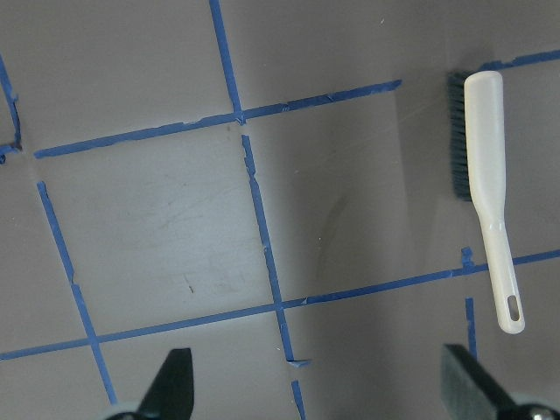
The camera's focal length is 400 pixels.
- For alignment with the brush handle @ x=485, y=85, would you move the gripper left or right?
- right
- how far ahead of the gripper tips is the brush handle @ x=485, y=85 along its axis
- approx. 26 centimeters
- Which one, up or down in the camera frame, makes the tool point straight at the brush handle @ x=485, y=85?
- up
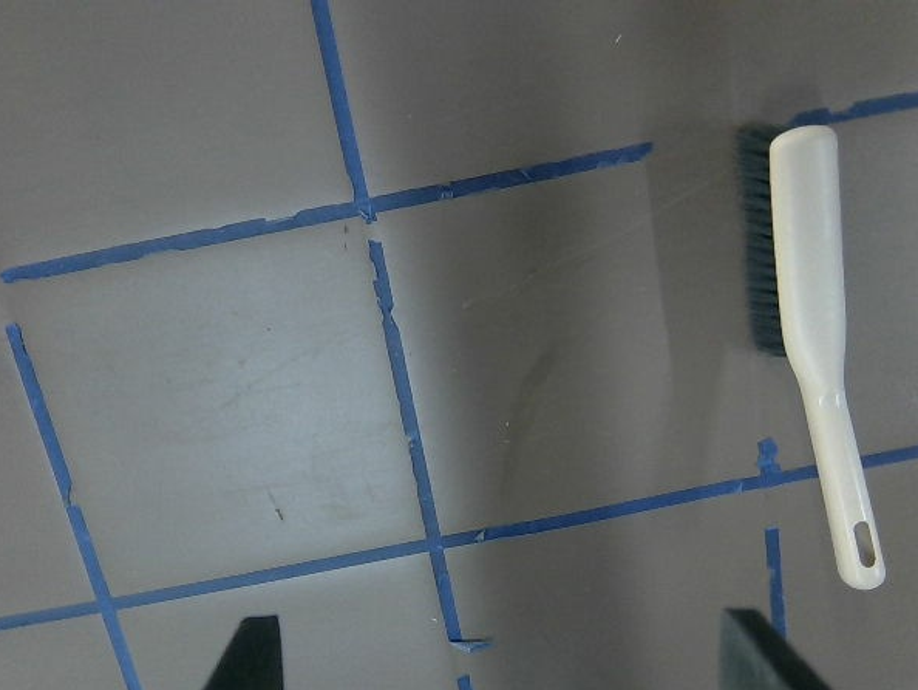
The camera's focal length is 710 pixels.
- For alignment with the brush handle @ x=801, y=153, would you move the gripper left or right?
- right
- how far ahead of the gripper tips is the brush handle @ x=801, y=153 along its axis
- approx. 26 centimeters
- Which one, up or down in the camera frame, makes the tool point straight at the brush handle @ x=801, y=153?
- up
